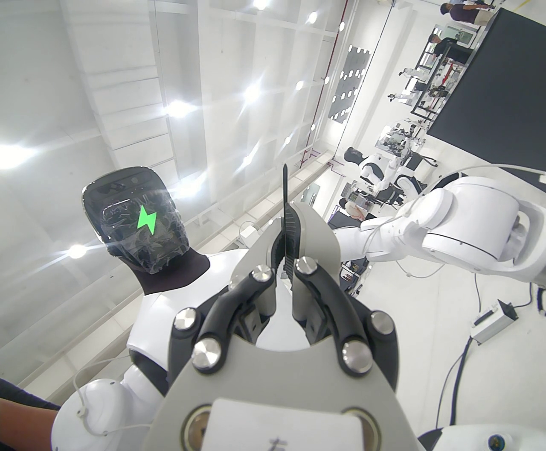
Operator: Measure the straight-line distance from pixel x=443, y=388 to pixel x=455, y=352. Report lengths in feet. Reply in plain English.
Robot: Around 0.8 feet.
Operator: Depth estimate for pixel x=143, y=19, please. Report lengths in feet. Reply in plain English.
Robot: Depth: 6.7 feet.
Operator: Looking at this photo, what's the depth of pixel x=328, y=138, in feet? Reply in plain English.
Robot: Maybe 21.2 feet.
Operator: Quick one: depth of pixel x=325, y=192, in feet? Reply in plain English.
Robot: I'd estimate 20.7 feet.
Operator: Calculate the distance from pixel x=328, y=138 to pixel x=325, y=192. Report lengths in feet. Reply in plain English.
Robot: It's about 5.7 feet.
